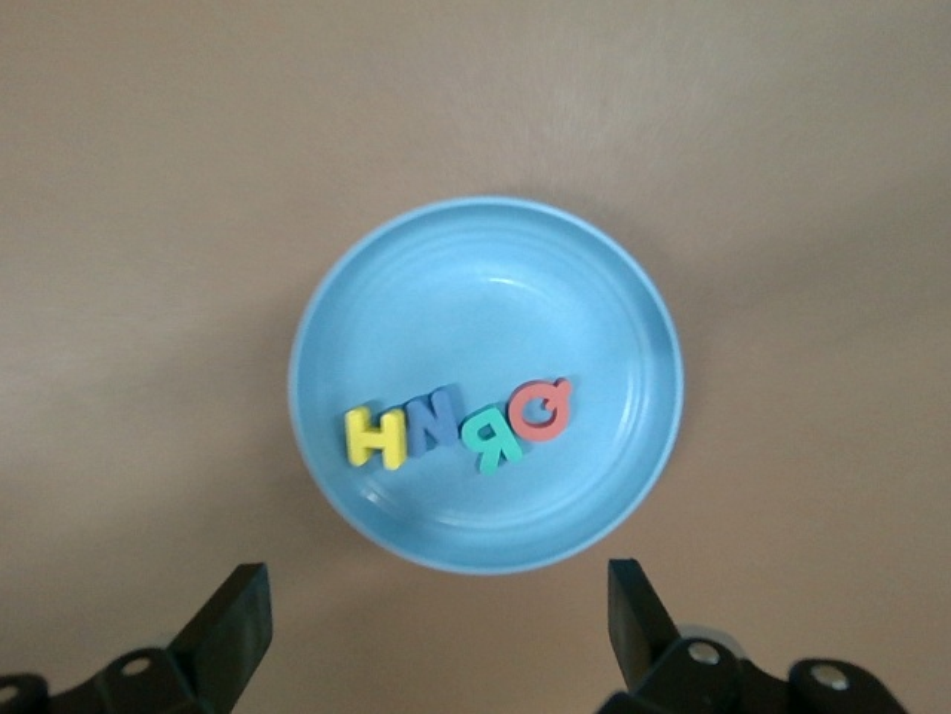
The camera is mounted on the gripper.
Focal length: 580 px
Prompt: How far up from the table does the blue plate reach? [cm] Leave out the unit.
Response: 2.4

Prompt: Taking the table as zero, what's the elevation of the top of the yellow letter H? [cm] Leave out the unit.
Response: 2.2

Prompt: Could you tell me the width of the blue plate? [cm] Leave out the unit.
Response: 19.8

